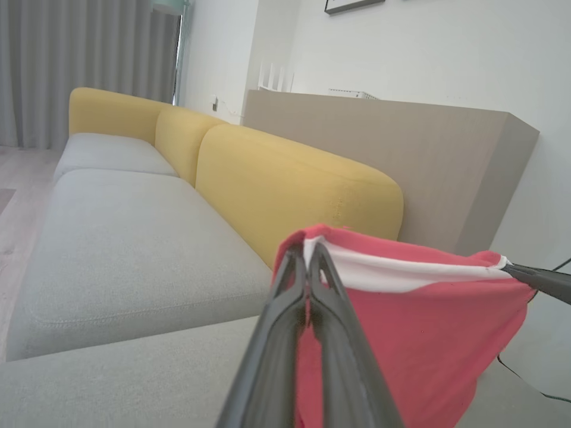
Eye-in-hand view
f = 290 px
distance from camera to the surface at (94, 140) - 81 in.
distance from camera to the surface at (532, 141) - 30 in.
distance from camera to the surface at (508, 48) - 34 in.
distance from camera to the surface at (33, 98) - 114 in.
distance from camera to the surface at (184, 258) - 30 in.
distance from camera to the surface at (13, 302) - 39 in.
